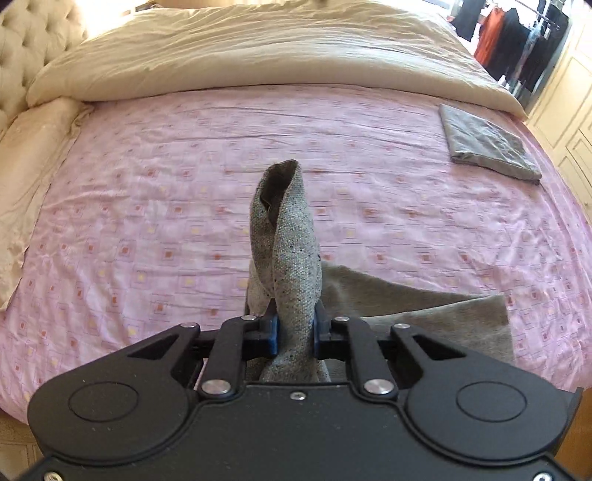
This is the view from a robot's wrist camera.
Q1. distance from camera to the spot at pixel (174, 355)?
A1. approximately 7.3 cm

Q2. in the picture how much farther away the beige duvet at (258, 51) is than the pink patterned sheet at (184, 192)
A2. approximately 19.7 cm

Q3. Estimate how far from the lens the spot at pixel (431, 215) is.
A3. approximately 45.0 cm

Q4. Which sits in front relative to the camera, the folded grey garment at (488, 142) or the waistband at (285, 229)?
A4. the waistband

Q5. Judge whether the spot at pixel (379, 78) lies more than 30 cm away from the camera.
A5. yes

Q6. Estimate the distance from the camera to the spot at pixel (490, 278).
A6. approximately 38.8 cm

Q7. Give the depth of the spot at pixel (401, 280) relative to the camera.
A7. approximately 38.5 cm

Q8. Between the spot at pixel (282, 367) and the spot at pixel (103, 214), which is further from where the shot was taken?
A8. the spot at pixel (103, 214)

